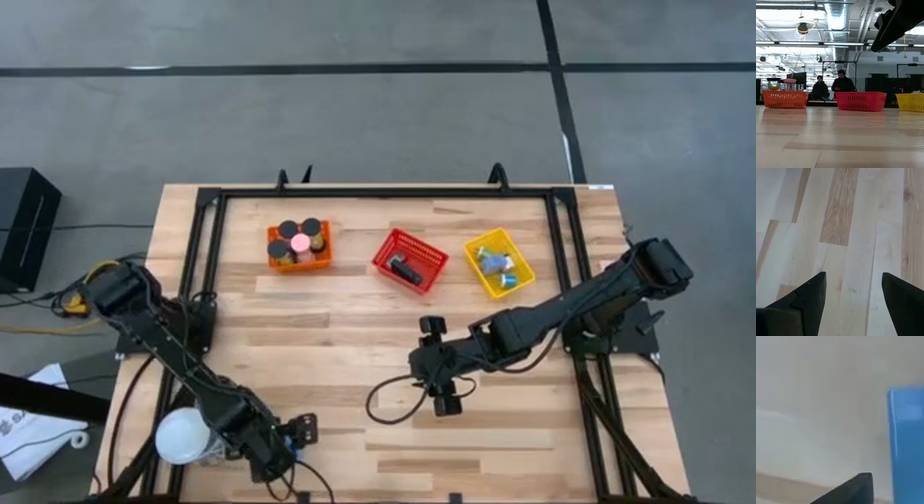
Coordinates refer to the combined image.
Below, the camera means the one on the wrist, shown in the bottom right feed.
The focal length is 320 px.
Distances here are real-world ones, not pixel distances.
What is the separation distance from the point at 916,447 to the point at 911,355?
0.169 feet

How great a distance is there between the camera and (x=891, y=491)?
14.4 cm

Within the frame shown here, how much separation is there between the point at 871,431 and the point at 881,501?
32 millimetres

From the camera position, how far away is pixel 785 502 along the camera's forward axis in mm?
169

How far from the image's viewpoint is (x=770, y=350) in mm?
163

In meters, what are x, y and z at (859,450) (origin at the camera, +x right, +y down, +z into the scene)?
(0.009, 0.014, 0.149)

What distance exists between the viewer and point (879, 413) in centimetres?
14.3

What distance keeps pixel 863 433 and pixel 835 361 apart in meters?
0.03

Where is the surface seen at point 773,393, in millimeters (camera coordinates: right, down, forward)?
(-30, -12, 165)

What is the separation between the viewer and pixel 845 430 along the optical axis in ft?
0.49

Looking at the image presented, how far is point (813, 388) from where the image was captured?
0.511 ft

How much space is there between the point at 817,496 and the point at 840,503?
82 mm

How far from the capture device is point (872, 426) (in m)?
0.14

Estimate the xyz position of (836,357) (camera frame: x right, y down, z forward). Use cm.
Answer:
(-0.1, -2.8, 14.9)

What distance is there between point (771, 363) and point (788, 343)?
13mm

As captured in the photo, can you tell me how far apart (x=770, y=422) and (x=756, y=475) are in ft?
0.09

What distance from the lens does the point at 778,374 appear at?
0.16 metres

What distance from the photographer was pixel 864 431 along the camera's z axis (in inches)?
5.79
